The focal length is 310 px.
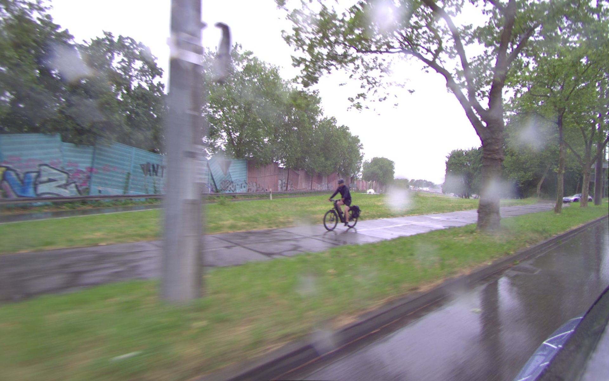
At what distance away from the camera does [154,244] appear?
7953 mm

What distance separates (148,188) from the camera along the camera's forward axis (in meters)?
26.9

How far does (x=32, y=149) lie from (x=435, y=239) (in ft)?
74.5

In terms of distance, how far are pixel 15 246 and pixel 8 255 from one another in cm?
49

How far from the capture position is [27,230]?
10139mm

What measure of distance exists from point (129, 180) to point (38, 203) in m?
6.45

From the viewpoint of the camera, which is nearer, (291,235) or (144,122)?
(291,235)

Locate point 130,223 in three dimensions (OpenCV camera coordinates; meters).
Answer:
(-6.53, 1.36, 12.09)

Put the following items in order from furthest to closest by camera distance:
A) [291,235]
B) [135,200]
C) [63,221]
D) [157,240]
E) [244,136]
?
[244,136] → [135,200] → [63,221] → [291,235] → [157,240]

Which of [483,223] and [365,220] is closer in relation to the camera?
[483,223]

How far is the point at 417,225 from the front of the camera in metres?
12.9

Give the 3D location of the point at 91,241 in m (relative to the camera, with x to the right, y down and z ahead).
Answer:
(-5.07, 1.27, 7.65)

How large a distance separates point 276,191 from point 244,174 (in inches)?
286

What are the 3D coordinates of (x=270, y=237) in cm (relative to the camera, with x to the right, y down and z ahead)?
(-87, 142, 916)

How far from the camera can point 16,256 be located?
21.1 feet

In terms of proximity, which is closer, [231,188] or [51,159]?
[51,159]

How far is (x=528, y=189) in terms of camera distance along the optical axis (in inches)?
2600

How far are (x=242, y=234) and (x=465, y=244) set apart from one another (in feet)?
20.2

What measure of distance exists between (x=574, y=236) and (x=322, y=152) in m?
61.5

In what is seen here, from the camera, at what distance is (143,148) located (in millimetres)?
31587

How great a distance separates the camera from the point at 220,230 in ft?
33.2

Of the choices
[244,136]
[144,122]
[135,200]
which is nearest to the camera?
[135,200]

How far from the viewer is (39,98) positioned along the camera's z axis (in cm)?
1965
